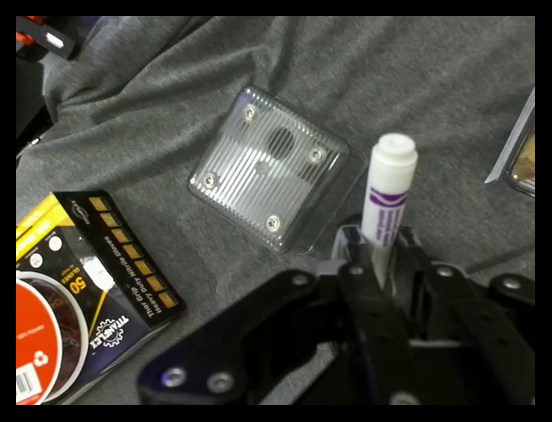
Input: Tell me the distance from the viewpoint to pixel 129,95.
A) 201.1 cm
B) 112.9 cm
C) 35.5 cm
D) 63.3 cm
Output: C) 35.5 cm
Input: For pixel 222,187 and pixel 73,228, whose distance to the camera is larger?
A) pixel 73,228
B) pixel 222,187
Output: A) pixel 73,228
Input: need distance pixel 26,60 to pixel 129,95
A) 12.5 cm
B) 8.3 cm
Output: A) 12.5 cm
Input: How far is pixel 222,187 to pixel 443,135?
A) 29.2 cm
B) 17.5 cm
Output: B) 17.5 cm
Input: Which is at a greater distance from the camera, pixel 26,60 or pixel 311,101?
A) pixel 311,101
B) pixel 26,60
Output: B) pixel 26,60
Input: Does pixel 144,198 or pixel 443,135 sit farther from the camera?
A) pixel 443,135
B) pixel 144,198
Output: B) pixel 144,198
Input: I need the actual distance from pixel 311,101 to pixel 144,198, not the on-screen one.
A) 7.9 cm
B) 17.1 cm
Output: B) 17.1 cm
